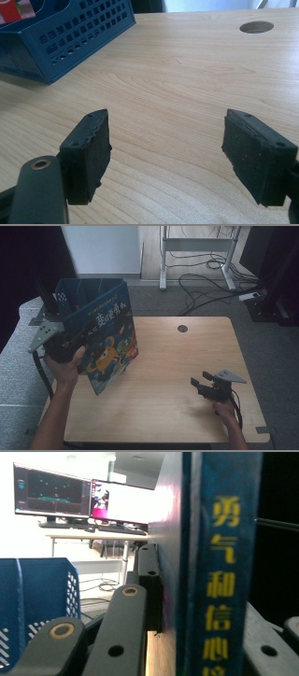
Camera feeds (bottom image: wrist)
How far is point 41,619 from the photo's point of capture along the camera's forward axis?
40.4cm

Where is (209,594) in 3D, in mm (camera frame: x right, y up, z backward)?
(15, -7, -50)

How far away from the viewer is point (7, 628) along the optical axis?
37.5 centimetres

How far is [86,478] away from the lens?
182.3cm

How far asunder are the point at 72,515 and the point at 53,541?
292 millimetres

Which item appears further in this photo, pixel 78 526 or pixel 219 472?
pixel 78 526

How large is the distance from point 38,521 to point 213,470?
1899 mm

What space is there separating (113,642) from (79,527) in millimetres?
1800

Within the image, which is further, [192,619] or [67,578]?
[67,578]

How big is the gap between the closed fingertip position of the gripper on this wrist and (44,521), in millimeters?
1882

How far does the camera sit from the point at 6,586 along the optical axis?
0.350 meters

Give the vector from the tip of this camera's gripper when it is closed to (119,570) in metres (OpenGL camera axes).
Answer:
(-0.344, -0.070, -2.114)

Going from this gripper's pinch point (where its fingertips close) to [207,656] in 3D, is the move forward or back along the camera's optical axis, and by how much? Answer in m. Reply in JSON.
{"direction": "back", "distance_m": 0.060}

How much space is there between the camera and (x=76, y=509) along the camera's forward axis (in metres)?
1.825

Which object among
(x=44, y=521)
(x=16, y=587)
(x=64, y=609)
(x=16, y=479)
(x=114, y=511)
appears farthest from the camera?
(x=114, y=511)

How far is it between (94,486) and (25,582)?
173.0 cm

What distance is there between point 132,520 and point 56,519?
69.3 centimetres

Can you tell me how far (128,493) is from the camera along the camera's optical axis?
1961 mm

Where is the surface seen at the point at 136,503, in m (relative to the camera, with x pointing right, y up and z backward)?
(-0.133, 0.595, -1.996)

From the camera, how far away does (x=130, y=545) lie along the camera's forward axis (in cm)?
220.6

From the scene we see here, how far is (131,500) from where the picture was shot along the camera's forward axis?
1980 millimetres

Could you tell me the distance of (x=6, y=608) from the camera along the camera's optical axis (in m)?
0.362

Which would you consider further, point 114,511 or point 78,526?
point 114,511

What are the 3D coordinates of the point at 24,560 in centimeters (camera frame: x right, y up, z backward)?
(-22.0, 0.6, -35.6)

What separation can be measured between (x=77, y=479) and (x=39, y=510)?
0.421 meters

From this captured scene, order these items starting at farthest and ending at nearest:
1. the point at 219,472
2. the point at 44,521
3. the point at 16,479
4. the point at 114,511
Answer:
1. the point at 114,511
2. the point at 44,521
3. the point at 16,479
4. the point at 219,472

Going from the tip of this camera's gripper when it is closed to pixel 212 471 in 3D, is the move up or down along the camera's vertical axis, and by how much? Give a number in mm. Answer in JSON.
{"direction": "up", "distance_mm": 27}
